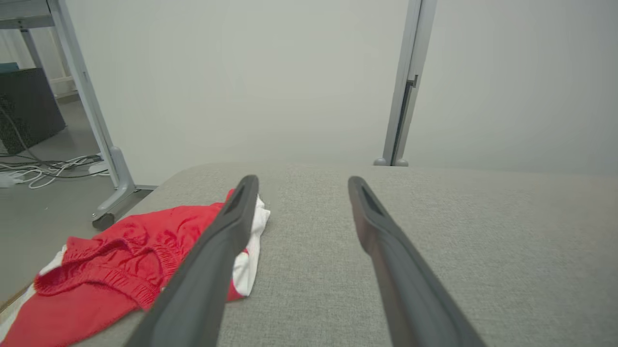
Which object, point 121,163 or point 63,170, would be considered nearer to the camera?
point 121,163

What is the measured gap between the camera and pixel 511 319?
0.657 feet

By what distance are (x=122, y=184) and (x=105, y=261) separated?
34.98 inches

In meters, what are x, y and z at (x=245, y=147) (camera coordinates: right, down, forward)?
(-0.214, -0.067, 0.823)

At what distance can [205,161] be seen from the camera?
869 mm

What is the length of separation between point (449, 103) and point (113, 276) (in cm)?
80.7

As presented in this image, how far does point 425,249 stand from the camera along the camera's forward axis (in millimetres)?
269

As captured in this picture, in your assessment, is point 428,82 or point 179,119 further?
point 179,119

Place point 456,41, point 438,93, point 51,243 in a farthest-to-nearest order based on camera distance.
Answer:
point 51,243 → point 438,93 → point 456,41

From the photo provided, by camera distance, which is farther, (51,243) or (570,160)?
(51,243)

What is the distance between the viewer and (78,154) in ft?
4.508

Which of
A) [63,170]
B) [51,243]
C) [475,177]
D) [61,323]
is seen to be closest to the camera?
[61,323]

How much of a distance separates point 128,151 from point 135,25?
455 millimetres

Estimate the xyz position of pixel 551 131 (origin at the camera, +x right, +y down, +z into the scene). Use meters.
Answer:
(0.727, -0.105, 0.676)

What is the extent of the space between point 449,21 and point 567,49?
321 mm

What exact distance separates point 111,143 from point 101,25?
0.415 meters

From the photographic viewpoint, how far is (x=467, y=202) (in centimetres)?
34.9

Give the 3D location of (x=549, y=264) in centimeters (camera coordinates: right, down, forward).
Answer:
(26.3, 10.7, 24.5)

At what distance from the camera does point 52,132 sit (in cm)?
165.8

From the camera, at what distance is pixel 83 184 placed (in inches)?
42.84

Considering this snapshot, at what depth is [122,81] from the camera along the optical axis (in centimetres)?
75.7

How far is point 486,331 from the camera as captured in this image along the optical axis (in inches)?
7.61

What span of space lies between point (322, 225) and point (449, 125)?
605 millimetres
